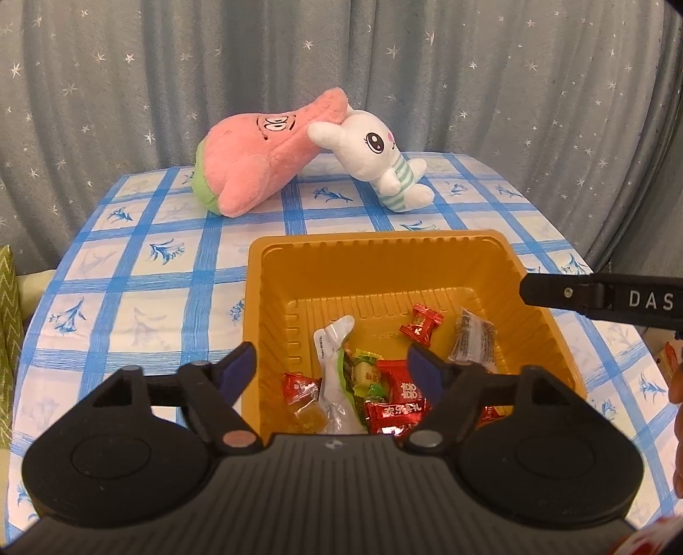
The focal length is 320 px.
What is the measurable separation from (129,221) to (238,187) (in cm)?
22.3

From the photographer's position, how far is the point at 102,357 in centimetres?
25.9

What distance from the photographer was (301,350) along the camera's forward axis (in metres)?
0.289

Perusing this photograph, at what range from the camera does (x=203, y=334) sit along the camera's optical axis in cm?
29.6

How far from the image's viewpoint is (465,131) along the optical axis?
2.235 feet

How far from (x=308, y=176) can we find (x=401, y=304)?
12.07 inches

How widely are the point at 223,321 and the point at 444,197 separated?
401 millimetres

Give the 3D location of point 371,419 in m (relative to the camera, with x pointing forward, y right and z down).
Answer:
(0.214, 0.028, 0.109)

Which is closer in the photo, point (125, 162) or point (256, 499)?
point (256, 499)

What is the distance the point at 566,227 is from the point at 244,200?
3.726ft

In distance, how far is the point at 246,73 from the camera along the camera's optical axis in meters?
0.555

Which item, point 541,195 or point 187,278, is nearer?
point 187,278

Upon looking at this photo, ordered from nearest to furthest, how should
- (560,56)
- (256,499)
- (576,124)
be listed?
(256,499), (560,56), (576,124)

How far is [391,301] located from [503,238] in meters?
0.145

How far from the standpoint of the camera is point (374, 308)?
1.075ft

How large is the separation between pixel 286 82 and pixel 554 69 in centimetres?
65.8

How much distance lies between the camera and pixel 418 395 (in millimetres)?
233

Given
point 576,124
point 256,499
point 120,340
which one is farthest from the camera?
point 576,124

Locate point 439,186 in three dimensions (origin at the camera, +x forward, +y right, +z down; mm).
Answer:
(536, 192, -151)

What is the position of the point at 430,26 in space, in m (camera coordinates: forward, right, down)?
(0.440, 0.181, -0.450)

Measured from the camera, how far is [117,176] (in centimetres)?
57.5

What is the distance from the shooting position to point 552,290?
152 mm

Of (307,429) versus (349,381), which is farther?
(349,381)
